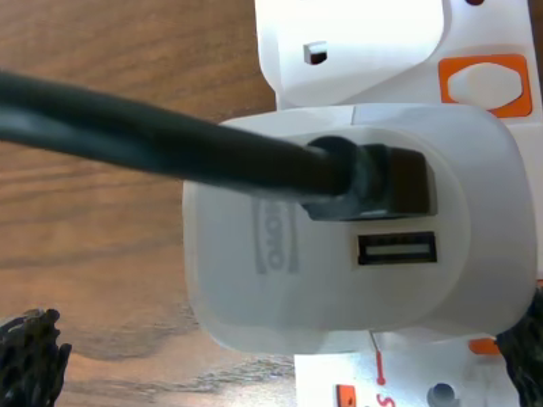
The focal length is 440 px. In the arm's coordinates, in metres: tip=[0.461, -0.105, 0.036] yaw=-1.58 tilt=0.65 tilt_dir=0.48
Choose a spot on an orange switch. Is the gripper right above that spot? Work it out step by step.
Orange switch: at (346, 392)
Going straight down, the gripper lands at: (258, 336)
Gap right in the image ≈ 0.015 m
Gap up in the image ≈ -0.018 m
Image right, in the arm's axes = (cos(yaw), sin(yaw)) = (cos(-1.58), sin(-1.58)) = (-0.009, -1.000)
Image up, in the arm's axes = (-sin(yaw), cos(yaw)) = (1.000, -0.009)
Move = gap right × image right + gap up × image up = 0.015 × (-0.009, -1.000) + (-0.018) × (1.000, -0.009) = (-0.018, -0.015) m
New position = tip + move = (0.461, -0.105) + (-0.018, -0.015) = (0.443, -0.120) m
Length of the move = √((-0.018)² + (-0.015)²) = 0.023 m
Lined up (within 0.02 m)? 0.023 ≥ 0.02, so no
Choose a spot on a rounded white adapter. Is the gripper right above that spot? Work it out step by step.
Rounded white adapter: at (300, 282)
Going straight down, the gripper lands at: (258, 336)
Gap right in the image ≈ 0.013 m
Gap up in the image ≈ 0.013 m
Image right, in the arm's axes = (cos(yaw), sin(yaw)) = (cos(-1.58), sin(-1.58)) = (-0.009, -1.000)
Image up, in the arm's axes = (-sin(yaw), cos(yaw)) = (1.000, -0.009)
Move = gap right × image right + gap up × image up = 0.013 × (-0.009, -1.000) + 0.013 × (1.000, -0.009) = (0.013, -0.013) m
New position = tip + move = (0.461, -0.105) + (0.013, -0.013) = (0.474, -0.118) m
Length of the move = √(0.013² + (-0.013)²) = 0.018 m
Lined up (within 0.02 m)? 0.018 < 0.02, so yes
